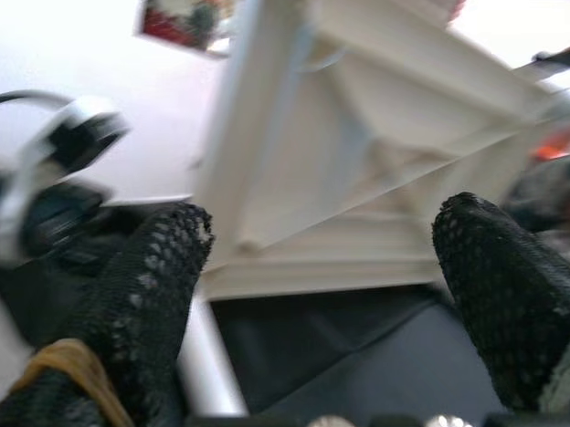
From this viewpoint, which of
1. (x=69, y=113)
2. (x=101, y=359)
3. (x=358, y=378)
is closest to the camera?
(x=101, y=359)

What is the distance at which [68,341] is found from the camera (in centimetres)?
6.4

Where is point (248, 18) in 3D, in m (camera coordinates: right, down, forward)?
(-0.025, -0.131, 0.246)

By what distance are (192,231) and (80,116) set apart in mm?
175

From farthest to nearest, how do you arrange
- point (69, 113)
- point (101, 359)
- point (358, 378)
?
point (358, 378) > point (69, 113) > point (101, 359)

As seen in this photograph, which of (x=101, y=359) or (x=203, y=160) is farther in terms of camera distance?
(x=203, y=160)

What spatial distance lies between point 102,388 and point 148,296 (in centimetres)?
1.7

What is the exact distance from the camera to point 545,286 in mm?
62

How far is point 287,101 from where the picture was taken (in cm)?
28.1

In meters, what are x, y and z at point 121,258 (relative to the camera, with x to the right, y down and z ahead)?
(-0.031, 0.009, 0.071)

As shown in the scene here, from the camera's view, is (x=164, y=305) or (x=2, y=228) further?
(x=2, y=228)

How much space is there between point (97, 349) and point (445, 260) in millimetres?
79

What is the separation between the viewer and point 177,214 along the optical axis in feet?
0.286

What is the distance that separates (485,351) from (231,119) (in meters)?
0.238

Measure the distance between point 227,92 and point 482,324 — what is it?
0.785 feet

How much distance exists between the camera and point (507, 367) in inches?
2.68

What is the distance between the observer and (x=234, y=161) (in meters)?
0.294

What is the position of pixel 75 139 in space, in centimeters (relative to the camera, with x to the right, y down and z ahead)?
(-12.7, -4.5, 22.3)

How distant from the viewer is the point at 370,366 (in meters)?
0.434

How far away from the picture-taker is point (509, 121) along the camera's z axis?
41.2 centimetres

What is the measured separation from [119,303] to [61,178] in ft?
0.760

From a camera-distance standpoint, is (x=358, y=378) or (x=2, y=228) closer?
(x=2, y=228)

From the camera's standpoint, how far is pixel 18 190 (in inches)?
9.46
